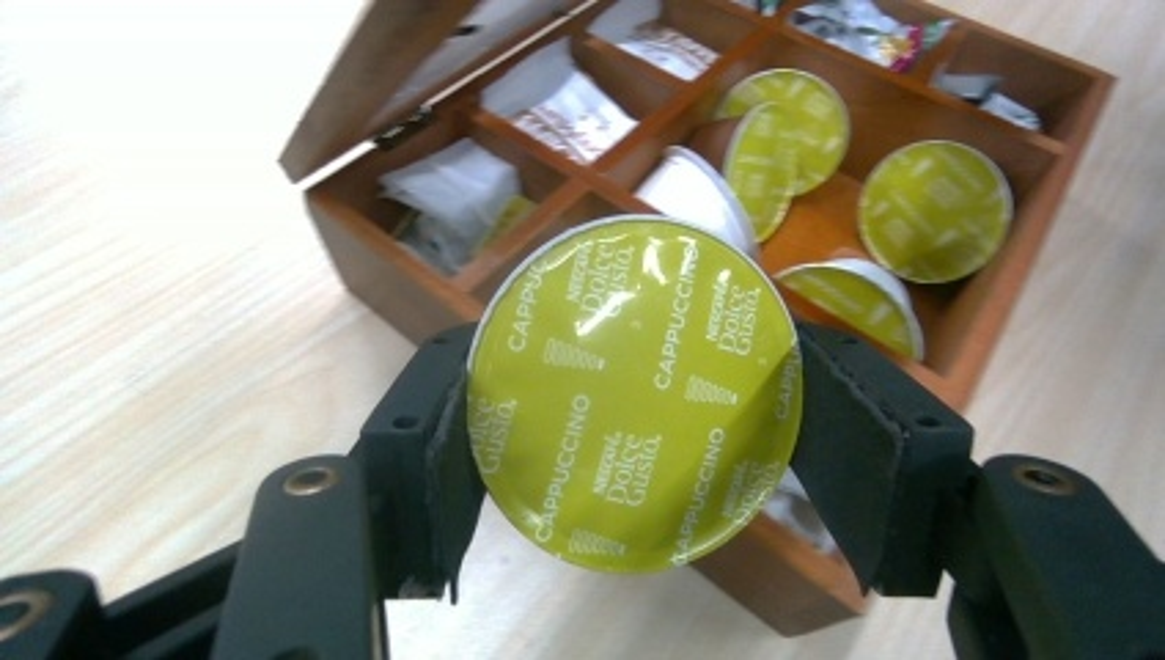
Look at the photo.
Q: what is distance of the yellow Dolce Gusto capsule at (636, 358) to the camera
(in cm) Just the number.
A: 8.4
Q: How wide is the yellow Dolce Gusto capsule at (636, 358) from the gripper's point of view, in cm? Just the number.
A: 4.9
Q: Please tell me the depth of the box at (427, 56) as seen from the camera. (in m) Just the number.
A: 0.120
